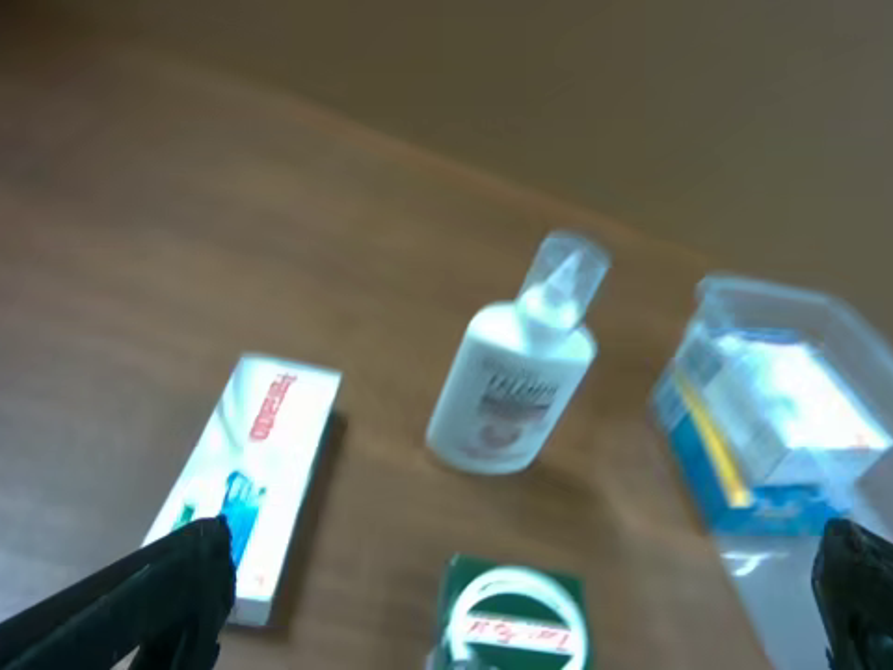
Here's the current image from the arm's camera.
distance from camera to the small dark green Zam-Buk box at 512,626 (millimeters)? 244 millimeters
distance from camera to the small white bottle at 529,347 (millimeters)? 271 millimeters
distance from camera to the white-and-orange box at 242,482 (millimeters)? 250 millimeters
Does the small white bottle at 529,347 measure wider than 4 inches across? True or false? false
